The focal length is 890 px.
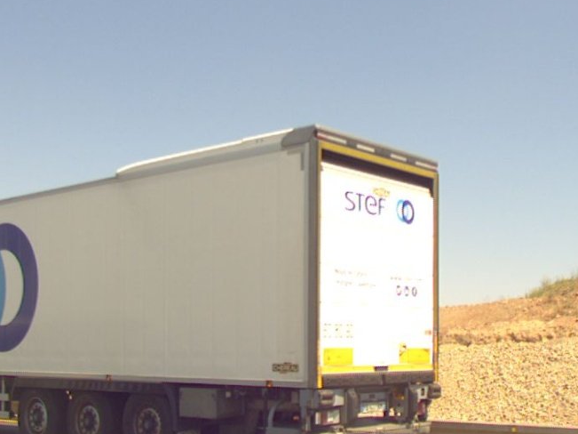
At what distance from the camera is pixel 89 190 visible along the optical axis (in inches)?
496

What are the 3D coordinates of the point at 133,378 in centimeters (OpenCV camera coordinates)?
(-208, 207, 1162)

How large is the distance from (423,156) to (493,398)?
9.76ft

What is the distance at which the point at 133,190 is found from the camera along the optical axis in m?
11.9

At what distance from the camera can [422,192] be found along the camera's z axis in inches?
389

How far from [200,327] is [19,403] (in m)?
4.22

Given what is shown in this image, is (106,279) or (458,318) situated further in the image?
(106,279)

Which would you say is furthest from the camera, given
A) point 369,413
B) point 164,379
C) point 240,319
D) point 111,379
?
point 111,379

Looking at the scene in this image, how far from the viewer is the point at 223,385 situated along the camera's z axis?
10643mm

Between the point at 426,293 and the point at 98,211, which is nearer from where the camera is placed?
the point at 426,293

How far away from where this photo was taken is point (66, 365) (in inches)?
496

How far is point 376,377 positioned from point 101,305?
4.68 meters

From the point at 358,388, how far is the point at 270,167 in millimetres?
2726

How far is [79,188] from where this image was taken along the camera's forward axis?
1273 centimetres

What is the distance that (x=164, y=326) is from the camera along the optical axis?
11272 millimetres

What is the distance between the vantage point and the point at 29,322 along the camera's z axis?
13.3 m

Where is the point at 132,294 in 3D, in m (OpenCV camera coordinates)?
(-2.09, 1.00, 11.73)

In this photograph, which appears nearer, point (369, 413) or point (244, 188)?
point (369, 413)

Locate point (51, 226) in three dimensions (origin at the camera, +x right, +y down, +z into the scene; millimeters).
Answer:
(-3518, 135, 13162)

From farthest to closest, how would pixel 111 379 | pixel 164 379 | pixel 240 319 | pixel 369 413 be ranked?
1. pixel 111 379
2. pixel 164 379
3. pixel 240 319
4. pixel 369 413

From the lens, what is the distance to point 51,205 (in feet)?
43.2

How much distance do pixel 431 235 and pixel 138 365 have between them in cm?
426

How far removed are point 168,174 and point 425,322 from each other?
387cm
